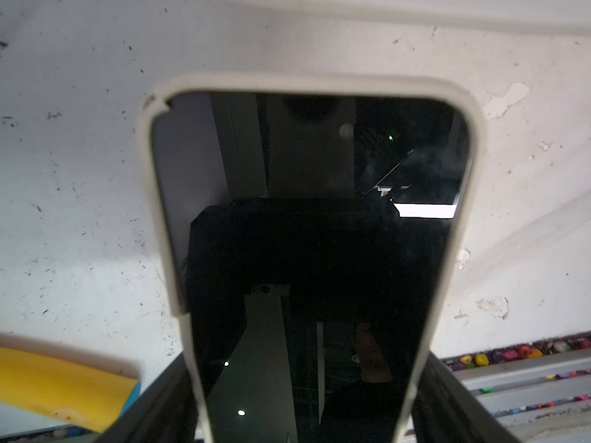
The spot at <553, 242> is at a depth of 16.6 centimetres.
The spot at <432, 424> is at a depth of 7.9 centimetres.
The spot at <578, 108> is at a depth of 13.8 centimetres.
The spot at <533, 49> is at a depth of 12.6 centimetres.
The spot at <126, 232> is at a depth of 14.2 centimetres.
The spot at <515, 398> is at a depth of 21.3 centimetres.
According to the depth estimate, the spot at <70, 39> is 11.4 centimetres from the camera.
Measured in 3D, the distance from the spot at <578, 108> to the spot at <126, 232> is 26.3 centimetres.
